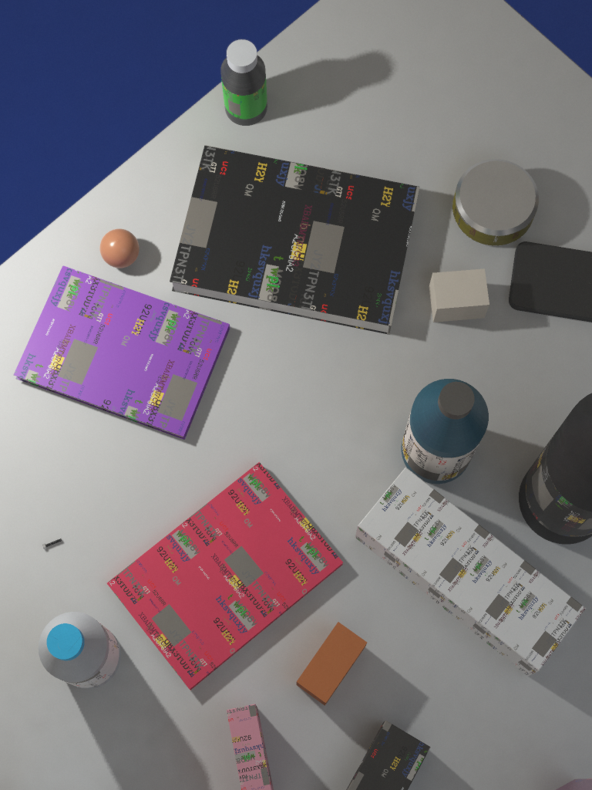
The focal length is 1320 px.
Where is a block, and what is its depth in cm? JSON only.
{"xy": [459, 295], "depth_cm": 130.2}
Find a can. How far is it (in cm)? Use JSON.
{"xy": [495, 202], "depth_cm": 133.5}
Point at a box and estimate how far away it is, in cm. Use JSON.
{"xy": [469, 572], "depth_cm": 120.1}
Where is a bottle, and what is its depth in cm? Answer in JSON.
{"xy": [444, 430], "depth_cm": 115.2}
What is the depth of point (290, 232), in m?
1.336
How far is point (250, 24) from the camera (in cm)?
224.4
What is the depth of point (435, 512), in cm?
121.7
